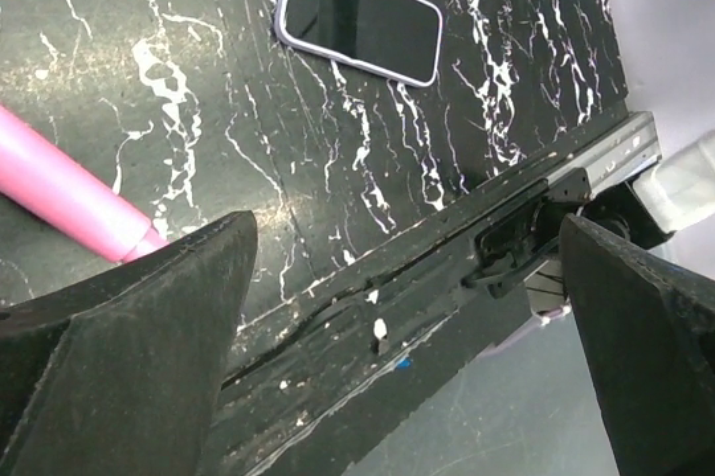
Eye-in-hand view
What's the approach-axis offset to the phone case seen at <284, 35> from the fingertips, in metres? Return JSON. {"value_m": 0.232}
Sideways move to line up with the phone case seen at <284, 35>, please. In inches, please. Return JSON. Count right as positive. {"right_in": -3.7}
